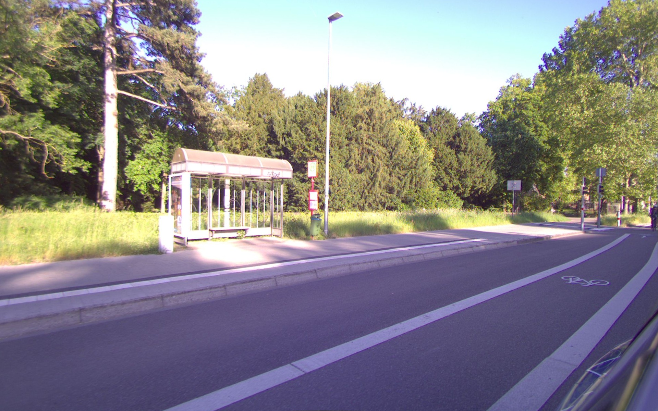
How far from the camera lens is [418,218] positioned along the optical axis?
62.7 feet

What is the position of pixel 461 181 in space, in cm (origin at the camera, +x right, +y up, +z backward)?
(1895, 275, -4696)

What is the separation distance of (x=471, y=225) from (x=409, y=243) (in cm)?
1174

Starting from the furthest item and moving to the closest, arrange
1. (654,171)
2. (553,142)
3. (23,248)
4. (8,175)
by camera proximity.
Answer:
(553,142) → (654,171) → (8,175) → (23,248)

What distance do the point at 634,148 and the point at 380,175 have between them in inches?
1126

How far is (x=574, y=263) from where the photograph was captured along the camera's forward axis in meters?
8.91

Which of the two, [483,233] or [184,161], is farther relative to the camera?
[483,233]

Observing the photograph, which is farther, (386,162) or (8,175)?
(386,162)

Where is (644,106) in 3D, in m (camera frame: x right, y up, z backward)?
(33.01, 9.46, -35.09)

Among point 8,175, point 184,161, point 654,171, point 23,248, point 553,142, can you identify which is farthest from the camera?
point 553,142

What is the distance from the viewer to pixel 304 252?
9.23m

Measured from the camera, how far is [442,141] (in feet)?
159

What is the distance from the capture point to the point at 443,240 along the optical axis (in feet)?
41.8

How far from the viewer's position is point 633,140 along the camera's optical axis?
118 ft

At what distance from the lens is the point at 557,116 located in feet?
153

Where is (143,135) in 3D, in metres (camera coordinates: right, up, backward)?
(-20.43, 7.18, -38.36)

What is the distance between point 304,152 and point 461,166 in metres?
22.9

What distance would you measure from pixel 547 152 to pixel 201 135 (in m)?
66.8

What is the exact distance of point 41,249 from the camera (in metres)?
8.07

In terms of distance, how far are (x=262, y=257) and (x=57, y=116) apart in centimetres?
3572

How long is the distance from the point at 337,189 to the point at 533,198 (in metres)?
28.3

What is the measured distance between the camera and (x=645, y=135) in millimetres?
34231

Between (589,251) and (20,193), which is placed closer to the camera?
(589,251)
